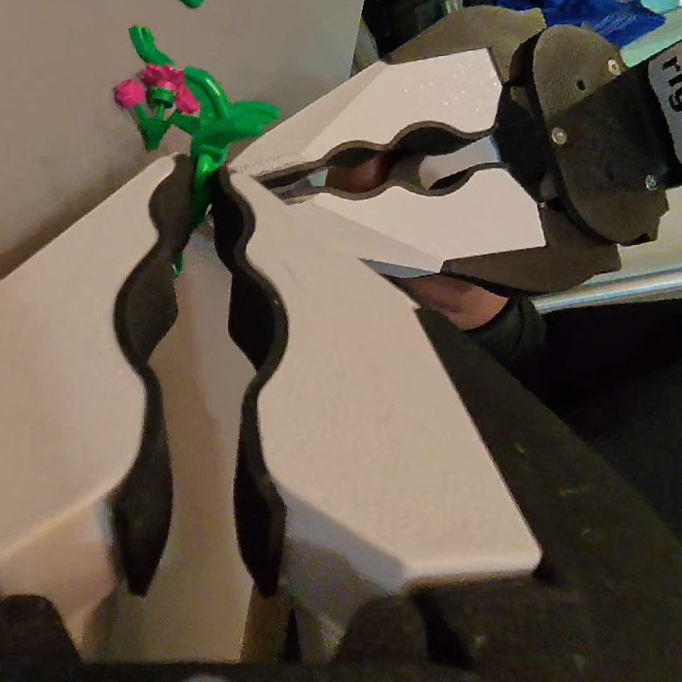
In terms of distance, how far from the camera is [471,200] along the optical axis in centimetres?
20.5

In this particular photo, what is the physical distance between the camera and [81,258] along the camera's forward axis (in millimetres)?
99

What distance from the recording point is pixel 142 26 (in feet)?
0.60

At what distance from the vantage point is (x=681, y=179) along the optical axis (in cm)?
25.0

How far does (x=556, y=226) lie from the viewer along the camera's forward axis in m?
0.22

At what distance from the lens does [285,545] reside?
0.08 metres

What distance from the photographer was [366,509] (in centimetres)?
7.4
